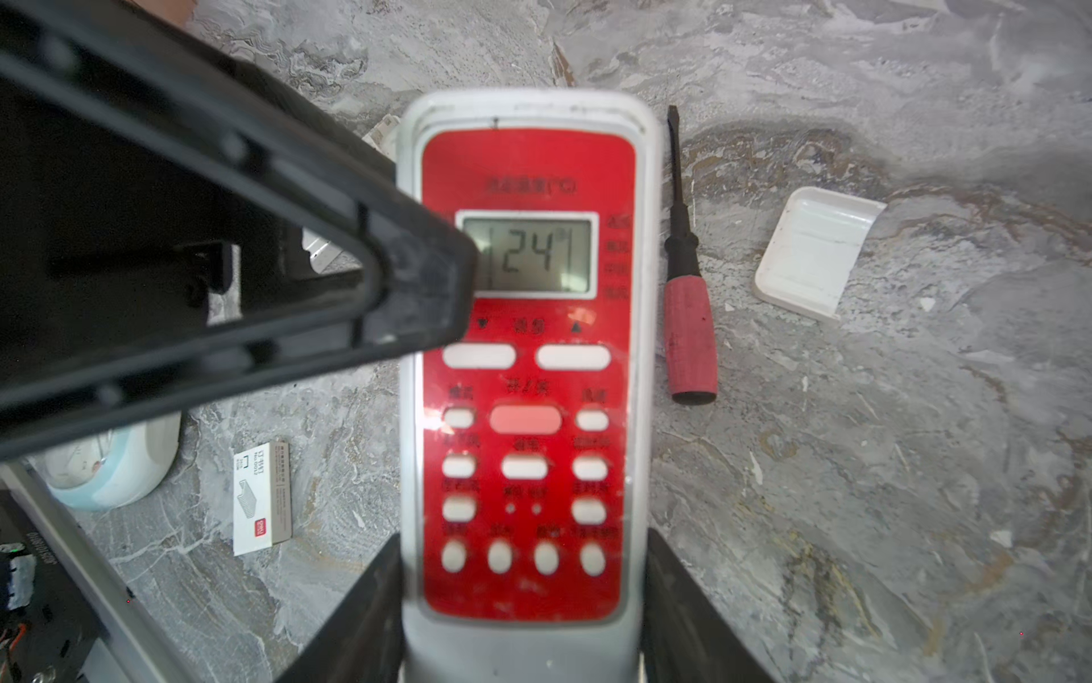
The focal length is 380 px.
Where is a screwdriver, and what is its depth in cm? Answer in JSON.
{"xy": [688, 314], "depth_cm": 17.5}
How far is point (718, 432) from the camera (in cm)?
17.8
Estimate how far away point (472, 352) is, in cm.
7.4
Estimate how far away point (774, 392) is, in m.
0.174
